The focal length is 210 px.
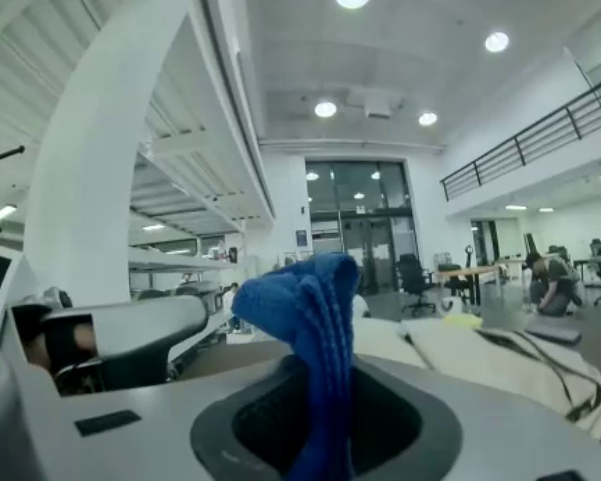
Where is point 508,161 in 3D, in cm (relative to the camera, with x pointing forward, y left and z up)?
(350.4, -502.7, 206.6)

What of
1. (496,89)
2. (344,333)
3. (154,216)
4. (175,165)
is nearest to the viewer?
(344,333)

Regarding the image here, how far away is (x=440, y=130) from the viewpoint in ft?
18.86

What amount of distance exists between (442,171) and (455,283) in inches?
190.44

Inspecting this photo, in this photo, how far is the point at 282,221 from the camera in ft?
19.40

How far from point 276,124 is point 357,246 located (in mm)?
4501

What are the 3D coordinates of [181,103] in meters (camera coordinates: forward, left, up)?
(1.711, 1.165, 1.297)

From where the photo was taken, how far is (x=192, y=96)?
139.7 centimetres

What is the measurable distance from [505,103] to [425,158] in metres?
3.09

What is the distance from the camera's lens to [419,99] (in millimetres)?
4840

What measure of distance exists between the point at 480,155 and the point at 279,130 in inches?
232.53

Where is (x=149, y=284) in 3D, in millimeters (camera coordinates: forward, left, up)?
(5553, 4490, -1245)

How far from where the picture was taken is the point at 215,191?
12.530 ft

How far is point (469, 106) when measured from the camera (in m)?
4.50

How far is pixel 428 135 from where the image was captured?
6030 millimetres

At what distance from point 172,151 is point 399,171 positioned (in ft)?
21.49

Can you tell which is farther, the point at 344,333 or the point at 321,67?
the point at 321,67

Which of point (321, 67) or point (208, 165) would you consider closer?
point (208, 165)

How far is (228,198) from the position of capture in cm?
421.9

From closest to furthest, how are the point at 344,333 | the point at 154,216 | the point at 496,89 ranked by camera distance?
1. the point at 344,333
2. the point at 154,216
3. the point at 496,89

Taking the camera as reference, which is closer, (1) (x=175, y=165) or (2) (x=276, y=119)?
(1) (x=175, y=165)

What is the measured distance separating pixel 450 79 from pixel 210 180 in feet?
20.74

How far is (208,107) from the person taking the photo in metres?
1.54
